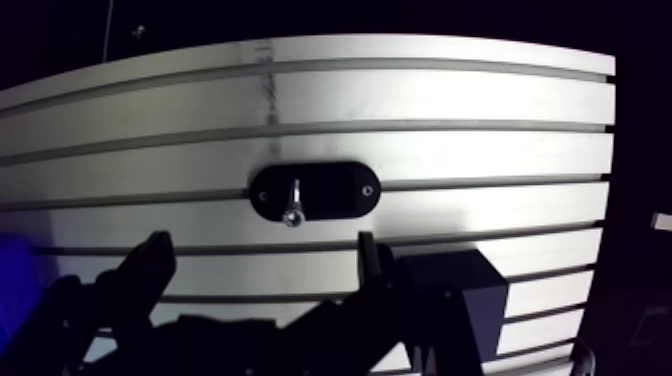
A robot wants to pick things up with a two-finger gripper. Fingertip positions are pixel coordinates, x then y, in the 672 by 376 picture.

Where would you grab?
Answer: [[280, 161], [299, 243]]

